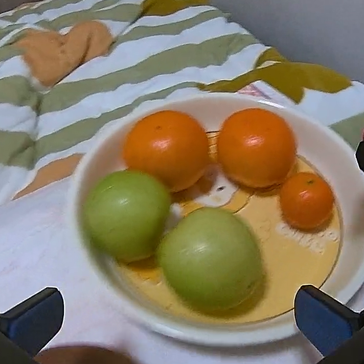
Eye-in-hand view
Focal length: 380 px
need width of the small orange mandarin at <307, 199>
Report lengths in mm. 40 mm
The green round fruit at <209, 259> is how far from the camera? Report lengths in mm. 186 mm
